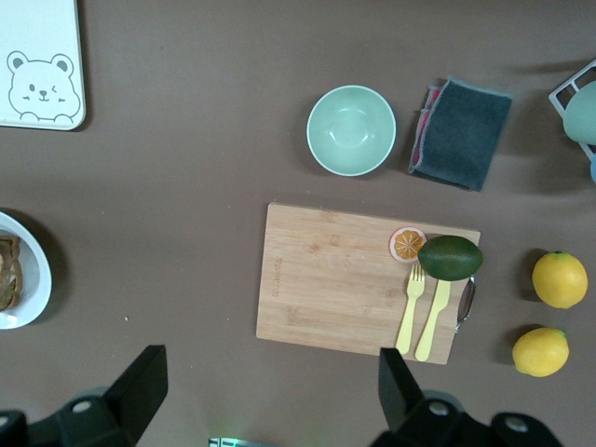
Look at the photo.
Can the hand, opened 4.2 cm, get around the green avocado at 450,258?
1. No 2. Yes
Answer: 1
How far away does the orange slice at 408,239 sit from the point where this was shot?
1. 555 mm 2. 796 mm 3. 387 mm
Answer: 1
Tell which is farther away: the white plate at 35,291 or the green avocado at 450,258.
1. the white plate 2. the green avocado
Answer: 1
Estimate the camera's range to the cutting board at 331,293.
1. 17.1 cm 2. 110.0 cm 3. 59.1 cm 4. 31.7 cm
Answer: 3
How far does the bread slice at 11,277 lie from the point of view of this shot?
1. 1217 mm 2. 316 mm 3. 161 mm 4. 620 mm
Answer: 4
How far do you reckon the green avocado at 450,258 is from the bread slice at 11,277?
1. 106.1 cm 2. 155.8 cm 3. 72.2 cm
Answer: 3
